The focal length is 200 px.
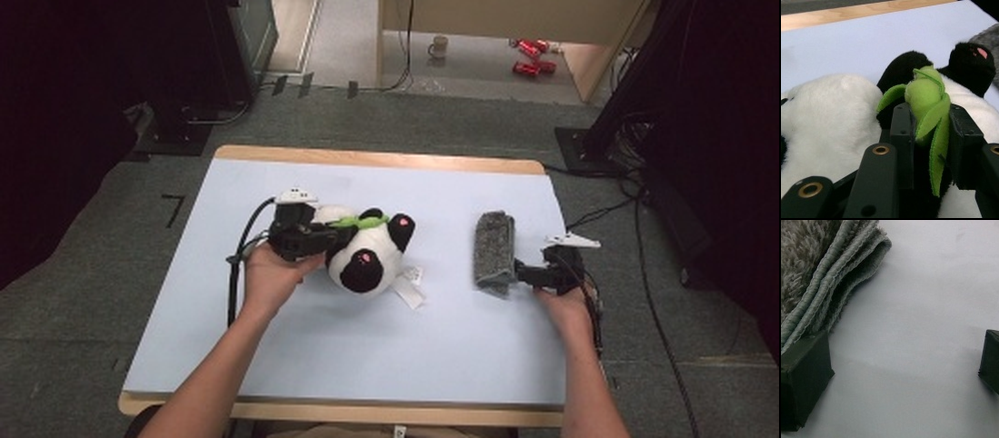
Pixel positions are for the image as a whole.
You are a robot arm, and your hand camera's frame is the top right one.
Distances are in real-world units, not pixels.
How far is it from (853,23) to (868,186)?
345mm

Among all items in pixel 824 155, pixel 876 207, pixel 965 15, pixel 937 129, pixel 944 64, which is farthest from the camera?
pixel 965 15

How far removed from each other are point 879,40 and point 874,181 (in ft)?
1.02

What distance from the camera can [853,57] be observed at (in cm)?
30.1

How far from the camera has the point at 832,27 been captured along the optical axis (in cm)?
33.0

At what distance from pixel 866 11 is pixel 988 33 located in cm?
24.4

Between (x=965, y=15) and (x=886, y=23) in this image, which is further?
(x=965, y=15)

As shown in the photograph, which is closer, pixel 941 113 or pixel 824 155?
pixel 941 113

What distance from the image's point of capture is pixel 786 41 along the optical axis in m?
0.29

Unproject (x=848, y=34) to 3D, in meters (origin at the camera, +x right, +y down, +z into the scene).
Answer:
(-0.066, -0.120, 0.328)

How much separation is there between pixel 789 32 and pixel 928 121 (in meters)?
0.30

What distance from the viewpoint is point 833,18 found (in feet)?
1.22

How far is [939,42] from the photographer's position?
1.216 ft

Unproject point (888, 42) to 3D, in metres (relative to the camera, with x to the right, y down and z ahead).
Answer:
(-0.001, -0.114, 0.339)

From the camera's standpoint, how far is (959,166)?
0.246ft

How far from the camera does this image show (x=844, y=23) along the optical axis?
341 millimetres

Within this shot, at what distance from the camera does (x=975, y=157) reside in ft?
0.24
